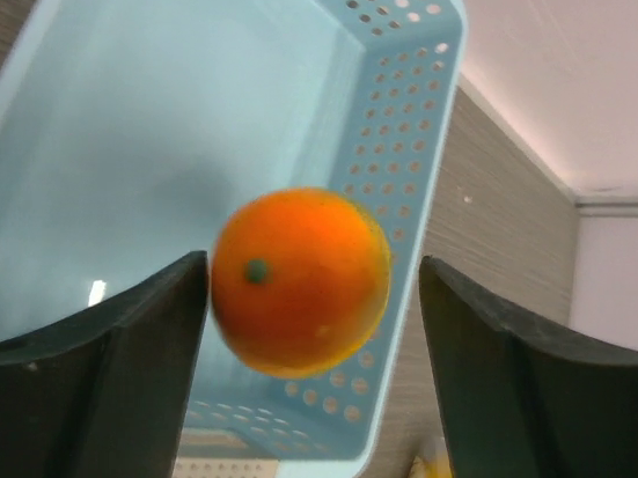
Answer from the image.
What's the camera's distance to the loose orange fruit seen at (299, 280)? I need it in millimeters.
Approximately 129 millimeters.
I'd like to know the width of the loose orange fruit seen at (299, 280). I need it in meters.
Approximately 0.056 meters.
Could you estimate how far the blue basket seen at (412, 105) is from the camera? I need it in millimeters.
Approximately 302 millimeters.
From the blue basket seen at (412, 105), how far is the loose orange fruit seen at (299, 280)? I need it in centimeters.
Approximately 20.6 centimeters.
